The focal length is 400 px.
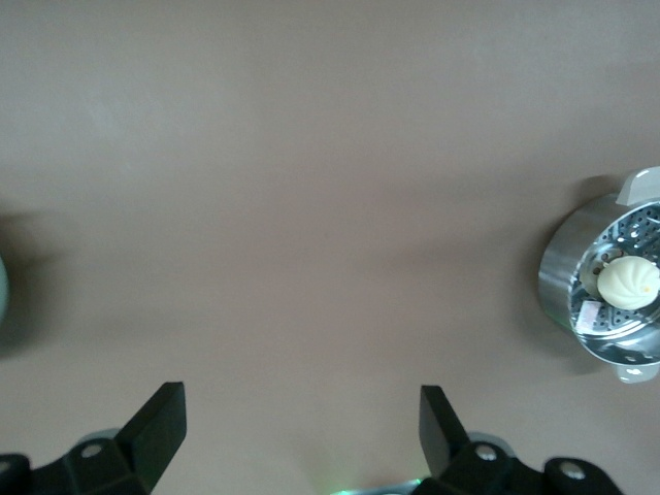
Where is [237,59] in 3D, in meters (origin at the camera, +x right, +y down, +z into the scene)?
(-0.117, -0.233, 0.488)

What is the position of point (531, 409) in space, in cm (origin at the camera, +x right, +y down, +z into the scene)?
(33.3, 27.0, 66.3)

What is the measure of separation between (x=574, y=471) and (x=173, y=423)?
123mm

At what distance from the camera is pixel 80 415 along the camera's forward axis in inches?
24.37

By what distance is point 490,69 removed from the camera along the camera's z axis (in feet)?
1.66

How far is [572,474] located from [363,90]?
48.5 cm

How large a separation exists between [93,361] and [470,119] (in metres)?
0.64

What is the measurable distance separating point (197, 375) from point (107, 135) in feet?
1.20

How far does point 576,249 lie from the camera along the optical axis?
20.44 inches

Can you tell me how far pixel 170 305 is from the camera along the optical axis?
0.57 meters

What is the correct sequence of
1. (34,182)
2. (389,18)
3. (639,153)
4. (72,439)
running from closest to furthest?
1. (389,18)
2. (34,182)
3. (639,153)
4. (72,439)

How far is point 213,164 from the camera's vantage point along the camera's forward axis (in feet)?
1.71

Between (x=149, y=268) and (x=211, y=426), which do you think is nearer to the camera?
(x=149, y=268)

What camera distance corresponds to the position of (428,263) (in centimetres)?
57.8

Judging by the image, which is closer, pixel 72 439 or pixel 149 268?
pixel 149 268

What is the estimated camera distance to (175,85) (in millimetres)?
492

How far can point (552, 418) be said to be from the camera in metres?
0.67

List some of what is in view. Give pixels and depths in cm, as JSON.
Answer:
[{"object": "white bun", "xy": [628, 281], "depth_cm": 56.2}]
